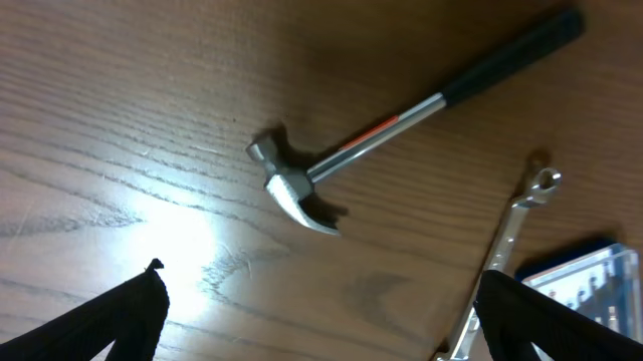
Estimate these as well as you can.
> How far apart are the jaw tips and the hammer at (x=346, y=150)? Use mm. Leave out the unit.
97
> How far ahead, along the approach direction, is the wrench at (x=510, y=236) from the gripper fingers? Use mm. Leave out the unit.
102
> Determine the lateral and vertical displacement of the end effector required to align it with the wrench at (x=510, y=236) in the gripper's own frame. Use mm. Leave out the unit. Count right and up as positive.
122, -48
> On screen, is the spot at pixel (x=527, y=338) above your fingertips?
no
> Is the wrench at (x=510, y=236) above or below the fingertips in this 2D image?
above
